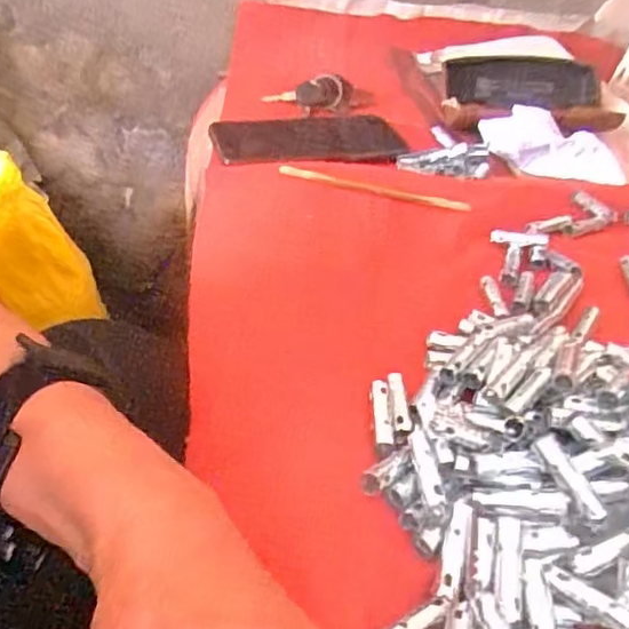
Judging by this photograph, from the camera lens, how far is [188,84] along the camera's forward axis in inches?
30.30

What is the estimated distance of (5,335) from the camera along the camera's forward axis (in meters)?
0.28

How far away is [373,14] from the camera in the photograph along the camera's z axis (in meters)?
0.75

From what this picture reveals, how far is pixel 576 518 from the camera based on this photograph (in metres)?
0.29

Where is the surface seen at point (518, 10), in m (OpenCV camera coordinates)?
(0.241, -0.360, 0.762)

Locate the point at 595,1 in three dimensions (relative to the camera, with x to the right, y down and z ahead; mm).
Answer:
(335, -374, 773)

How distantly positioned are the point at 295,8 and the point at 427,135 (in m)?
0.24

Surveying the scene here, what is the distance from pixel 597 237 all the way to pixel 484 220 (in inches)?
3.66

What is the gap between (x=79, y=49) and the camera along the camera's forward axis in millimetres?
725

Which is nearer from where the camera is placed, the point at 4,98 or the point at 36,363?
the point at 36,363

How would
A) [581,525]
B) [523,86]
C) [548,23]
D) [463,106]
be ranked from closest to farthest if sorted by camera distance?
[581,525] → [463,106] → [523,86] → [548,23]

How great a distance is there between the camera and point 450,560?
278mm

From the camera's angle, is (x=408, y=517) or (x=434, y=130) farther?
(x=434, y=130)

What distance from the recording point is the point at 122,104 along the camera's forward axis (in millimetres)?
768

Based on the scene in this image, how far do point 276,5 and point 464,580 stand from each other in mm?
640

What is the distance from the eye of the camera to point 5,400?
0.25 m

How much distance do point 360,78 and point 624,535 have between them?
61.6 centimetres

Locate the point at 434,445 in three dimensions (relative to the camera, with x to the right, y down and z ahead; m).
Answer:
(0.056, 0.062, 0.312)

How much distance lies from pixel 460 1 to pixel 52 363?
26.82 inches

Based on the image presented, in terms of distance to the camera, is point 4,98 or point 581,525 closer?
point 581,525

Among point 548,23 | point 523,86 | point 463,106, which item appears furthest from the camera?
point 548,23

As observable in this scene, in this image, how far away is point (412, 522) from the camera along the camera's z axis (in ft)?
0.97

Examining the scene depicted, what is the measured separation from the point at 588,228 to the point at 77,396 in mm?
411
